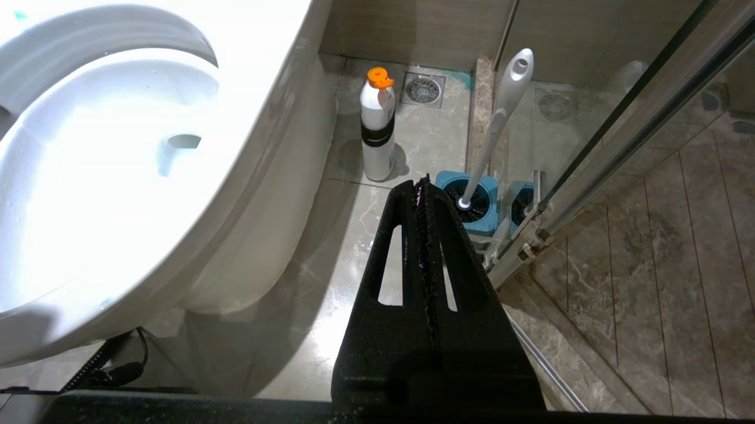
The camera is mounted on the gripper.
Compare the depth of the floor drain and the cleaner. Which is farther?
That would be the floor drain.
Does the cleaner stretch wider than 3.8 inches?
no
